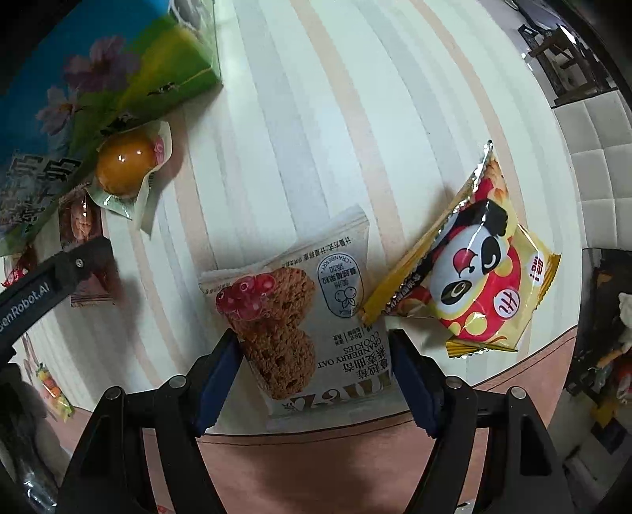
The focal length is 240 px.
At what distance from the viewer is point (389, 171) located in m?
0.109

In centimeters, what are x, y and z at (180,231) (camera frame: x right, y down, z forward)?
(-7.5, -2.1, 12.0)

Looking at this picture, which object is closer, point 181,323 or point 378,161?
point 378,161

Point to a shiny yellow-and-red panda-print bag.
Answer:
(474, 277)

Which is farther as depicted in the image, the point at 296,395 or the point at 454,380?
the point at 296,395

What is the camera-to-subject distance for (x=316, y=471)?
0.490ft

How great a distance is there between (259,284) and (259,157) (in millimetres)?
63

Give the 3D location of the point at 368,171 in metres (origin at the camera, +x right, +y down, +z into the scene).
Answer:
(0.026, -0.047, 0.109)

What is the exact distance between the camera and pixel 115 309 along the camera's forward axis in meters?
0.134

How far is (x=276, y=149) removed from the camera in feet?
0.362

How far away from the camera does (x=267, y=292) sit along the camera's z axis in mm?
107

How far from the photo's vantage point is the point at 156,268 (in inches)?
4.94

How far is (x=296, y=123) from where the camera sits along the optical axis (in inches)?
4.23

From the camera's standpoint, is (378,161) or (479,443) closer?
(378,161)

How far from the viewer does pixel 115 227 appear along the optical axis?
123 millimetres

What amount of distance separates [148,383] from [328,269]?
0.167 m

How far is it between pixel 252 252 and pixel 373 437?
5.94 inches
